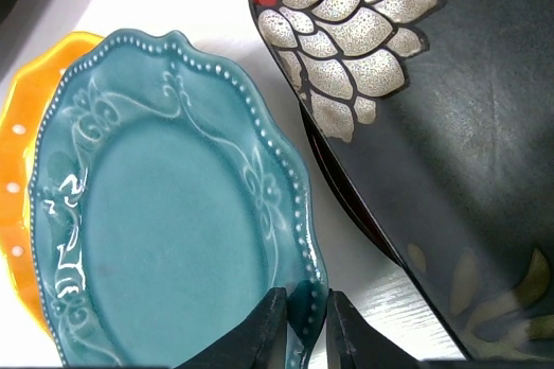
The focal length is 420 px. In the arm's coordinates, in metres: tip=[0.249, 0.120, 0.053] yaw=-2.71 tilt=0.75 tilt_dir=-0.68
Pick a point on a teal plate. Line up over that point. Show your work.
Teal plate: pixel (162, 232)
Where the gripper would land: (306, 299)
Error right in the image ≈ -0.084 m
Error up in the image ≈ 0.016 m
Image right, in the arm's axes = (cos(yaw), sin(yaw)) = (cos(-2.71), sin(-2.71)) = (-0.908, -0.418)
Image up, in the arm's axes = (-sin(yaw), cos(yaw)) = (0.418, -0.908)
Move = error right × image right + error up × image up = -0.084 × (-0.908, -0.418) + 0.016 × (0.418, -0.908) = (0.083, 0.021) m
Goal = tip + move = (0.249, 0.120) + (0.083, 0.021) = (0.332, 0.141) m
Distance to move = √(0.083² + 0.021²) = 0.086 m
Lined up already (within 0.02 m)? 0.086 ≥ 0.02, so no
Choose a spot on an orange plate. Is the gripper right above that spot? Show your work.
Orange plate: pixel (12, 147)
Where the gripper would land: (306, 299)
Error right in the image ≈ -0.214 m
Error up in the image ≈ 0.058 m
Image right, in the arm's axes = (cos(yaw), sin(yaw)) = (cos(-2.71), sin(-2.71)) = (-0.908, -0.418)
Image up, in the arm's axes = (-sin(yaw), cos(yaw)) = (0.418, -0.908)
Move = error right × image right + error up × image up = -0.214 × (-0.908, -0.418) + 0.058 × (0.418, -0.908) = (0.219, 0.037) m
Goal = tip + move = (0.249, 0.120) + (0.219, 0.037) = (0.468, 0.157) m
Distance to move = √(0.219² + 0.037²) = 0.222 m
Lined up (within 0.02 m)? 0.222 ≥ 0.02, so no
